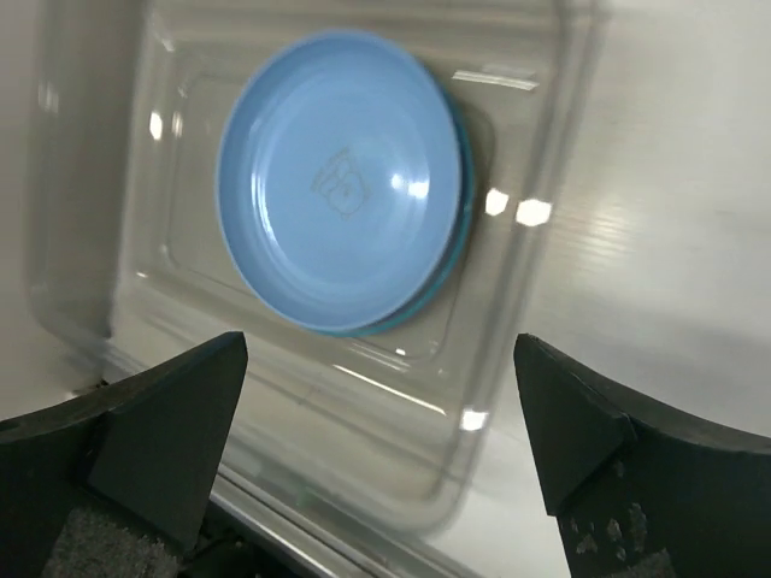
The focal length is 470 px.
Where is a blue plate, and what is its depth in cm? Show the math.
Position in the image: (339, 171)
Edges: (321, 330), (358, 32)
Apparent size = √((358 - 321)² + (330 - 32)²) = 300 px
Physical size ≈ 19.7 cm
Depth = focal length × physical size / apparent size = 470 × 19.7 / 300 = 30.9 cm
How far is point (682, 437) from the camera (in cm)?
7.0
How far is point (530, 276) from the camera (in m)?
0.301
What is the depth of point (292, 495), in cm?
41.4
